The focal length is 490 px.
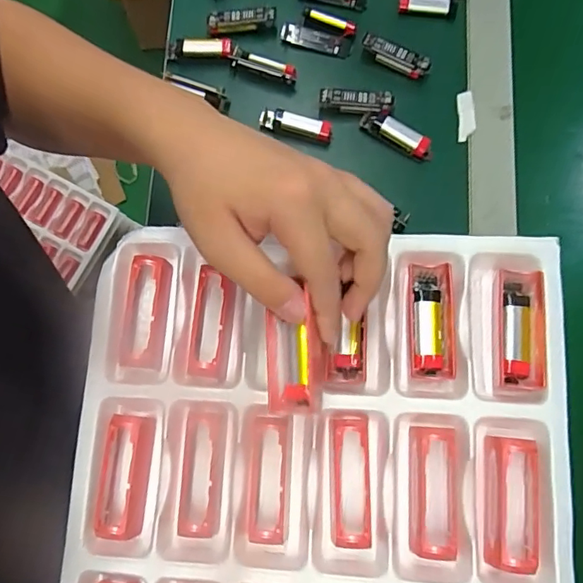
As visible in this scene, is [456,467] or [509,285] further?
[509,285]

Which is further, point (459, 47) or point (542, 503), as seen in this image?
point (459, 47)

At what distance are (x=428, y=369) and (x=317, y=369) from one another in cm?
8.1

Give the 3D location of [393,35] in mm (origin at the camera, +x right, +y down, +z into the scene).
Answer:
(98, -249, 509)

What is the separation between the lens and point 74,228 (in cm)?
103.7

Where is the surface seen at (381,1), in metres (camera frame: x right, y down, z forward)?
(0.088, -0.288, 0.522)

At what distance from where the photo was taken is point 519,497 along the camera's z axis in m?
0.314

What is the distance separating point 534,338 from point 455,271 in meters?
0.066

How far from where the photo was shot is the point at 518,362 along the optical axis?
1.065ft

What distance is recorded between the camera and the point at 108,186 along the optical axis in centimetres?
131.3

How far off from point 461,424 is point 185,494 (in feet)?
0.599

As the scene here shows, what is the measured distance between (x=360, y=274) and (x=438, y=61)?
31.6 cm

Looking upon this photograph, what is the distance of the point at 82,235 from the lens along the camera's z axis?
1034 millimetres

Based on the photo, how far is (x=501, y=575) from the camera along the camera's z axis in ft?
0.994

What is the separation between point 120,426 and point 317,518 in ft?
0.464

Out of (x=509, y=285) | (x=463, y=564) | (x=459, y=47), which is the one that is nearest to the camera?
(x=463, y=564)

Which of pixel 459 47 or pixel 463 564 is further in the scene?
pixel 459 47

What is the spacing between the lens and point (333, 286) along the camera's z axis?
271 mm

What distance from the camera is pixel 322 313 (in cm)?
27.8

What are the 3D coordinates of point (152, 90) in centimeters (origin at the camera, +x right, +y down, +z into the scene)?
(-8.8, -12.6, 31.5)

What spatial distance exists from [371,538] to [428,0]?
49.7 cm

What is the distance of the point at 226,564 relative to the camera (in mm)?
297

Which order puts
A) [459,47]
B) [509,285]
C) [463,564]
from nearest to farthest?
[463,564]
[509,285]
[459,47]
